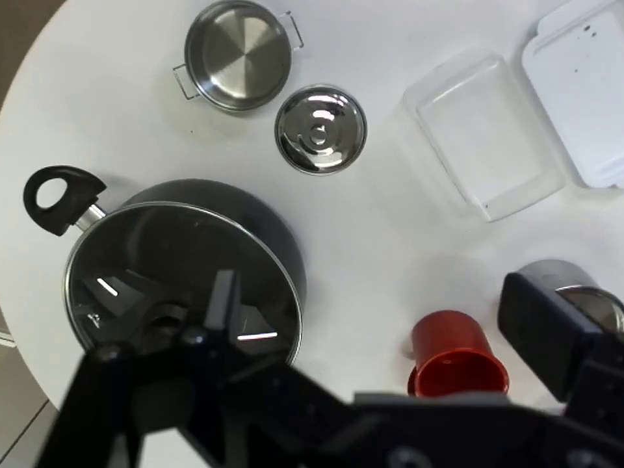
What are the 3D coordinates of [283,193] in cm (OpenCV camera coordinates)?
(-3.3, -4.5, 53.2)

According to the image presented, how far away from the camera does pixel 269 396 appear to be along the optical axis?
88 mm

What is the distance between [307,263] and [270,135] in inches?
6.21

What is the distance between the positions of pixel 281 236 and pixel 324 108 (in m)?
0.143

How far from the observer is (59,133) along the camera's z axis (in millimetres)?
530

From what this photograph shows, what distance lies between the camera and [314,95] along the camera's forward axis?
48.0 cm

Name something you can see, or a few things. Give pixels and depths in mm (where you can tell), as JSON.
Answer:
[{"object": "lid", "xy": [320, 129], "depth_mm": 492}, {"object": "small pot", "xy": [238, 54], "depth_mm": 471}, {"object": "clear plastic box", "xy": [489, 136]}]

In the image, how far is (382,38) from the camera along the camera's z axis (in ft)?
1.490

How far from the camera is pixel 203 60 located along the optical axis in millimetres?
468

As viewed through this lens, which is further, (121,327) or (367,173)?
(121,327)

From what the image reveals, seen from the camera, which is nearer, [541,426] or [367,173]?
[541,426]

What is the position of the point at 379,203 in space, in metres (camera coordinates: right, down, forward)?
(0.072, -0.033, 0.523)

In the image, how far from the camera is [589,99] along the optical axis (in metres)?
0.454

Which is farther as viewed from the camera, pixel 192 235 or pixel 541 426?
pixel 192 235

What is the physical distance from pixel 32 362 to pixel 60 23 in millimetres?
489

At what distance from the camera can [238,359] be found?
107mm

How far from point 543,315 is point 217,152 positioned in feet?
1.412

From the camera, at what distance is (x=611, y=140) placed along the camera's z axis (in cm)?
46.7
